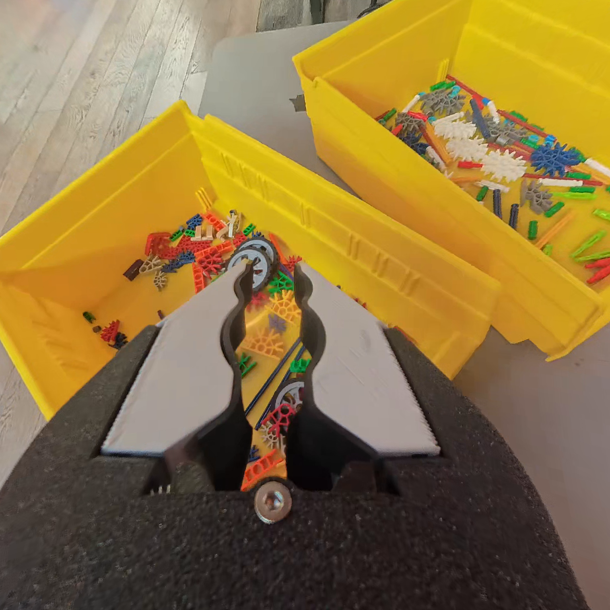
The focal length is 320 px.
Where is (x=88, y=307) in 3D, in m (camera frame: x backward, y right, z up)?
(-0.297, -0.214, -0.002)

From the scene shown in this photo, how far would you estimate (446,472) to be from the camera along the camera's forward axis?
6.3 centimetres

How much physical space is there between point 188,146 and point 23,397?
115.9 cm

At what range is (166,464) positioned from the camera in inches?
2.40

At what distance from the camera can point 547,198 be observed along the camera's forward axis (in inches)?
11.90

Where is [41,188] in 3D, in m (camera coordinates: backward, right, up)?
(-1.329, -1.186, 0.525)

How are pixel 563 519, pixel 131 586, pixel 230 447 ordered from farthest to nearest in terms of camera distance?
pixel 563 519
pixel 230 447
pixel 131 586

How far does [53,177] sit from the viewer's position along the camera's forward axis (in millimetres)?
1350

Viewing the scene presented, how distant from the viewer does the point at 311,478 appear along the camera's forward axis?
222 millimetres

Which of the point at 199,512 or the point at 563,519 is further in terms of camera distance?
the point at 563,519

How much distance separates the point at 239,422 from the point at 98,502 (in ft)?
0.094

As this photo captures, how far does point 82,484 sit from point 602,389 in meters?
0.317

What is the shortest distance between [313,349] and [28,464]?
0.075 metres

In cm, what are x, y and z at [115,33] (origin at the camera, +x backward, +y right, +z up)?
(-178.5, -113.8, 161.9)

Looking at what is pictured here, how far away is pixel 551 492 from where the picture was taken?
226 mm

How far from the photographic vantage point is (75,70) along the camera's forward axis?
1.673m

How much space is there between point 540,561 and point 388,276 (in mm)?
187

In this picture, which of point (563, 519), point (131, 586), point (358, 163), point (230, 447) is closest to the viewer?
point (131, 586)

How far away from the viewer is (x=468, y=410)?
76mm

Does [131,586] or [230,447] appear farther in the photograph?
[230,447]

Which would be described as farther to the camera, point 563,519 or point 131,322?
point 131,322

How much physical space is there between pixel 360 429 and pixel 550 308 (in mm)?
182

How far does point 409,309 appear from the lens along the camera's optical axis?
23.8 centimetres
